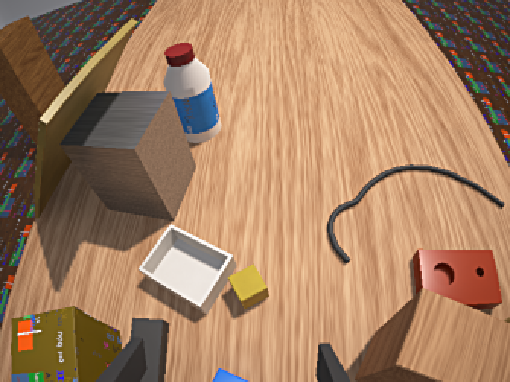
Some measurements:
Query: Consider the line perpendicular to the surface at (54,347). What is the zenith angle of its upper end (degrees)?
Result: Roughly 0 deg.
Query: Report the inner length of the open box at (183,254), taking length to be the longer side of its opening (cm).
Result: Roughly 6 cm.
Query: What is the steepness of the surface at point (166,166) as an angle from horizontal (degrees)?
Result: Roughly 90 deg.
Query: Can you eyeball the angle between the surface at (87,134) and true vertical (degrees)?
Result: Roughly 90 deg.
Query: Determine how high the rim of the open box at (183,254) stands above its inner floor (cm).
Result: Roughly 2 cm.
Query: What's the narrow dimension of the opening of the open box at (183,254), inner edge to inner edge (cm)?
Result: Roughly 5 cm.
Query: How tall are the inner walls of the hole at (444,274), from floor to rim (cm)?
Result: Roughly 1 cm.
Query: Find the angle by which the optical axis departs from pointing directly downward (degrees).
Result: Roughly 37 deg.
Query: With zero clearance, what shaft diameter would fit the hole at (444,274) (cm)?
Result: Roughly 2 cm.
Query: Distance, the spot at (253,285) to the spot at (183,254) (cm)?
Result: Roughly 8 cm.
